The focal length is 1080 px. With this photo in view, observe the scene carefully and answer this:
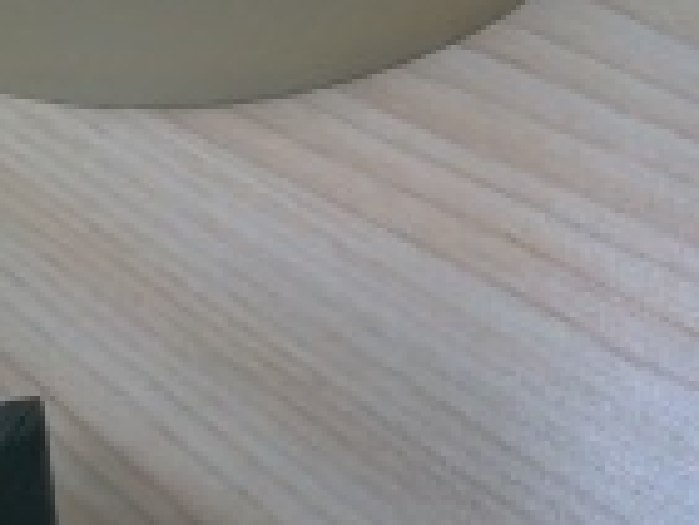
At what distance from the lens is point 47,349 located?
0.117m

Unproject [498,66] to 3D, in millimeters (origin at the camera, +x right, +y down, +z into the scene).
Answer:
(19, -24, 137)

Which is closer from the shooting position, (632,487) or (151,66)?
(632,487)

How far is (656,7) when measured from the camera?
14.1 centimetres

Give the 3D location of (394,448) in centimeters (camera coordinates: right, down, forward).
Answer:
(0.5, 1.9, 10.8)

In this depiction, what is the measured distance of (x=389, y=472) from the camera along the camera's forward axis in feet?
0.350

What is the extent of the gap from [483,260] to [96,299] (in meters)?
0.043

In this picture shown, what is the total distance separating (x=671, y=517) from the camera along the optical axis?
0.102 meters

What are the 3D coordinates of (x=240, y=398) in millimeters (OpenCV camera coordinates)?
(-11, 14, 112)

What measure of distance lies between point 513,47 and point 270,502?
0.067 meters

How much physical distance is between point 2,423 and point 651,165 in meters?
0.080

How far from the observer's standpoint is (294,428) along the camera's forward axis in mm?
110

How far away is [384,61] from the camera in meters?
0.136

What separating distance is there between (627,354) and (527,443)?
0.015 m

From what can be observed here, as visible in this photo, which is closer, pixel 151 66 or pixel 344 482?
pixel 344 482

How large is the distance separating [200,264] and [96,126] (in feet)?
0.081

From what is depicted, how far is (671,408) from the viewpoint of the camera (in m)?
0.109

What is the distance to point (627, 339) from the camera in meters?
0.114

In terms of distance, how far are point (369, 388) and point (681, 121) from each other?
0.052 metres

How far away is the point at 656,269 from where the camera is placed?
0.389 ft

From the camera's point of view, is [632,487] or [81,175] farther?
[81,175]
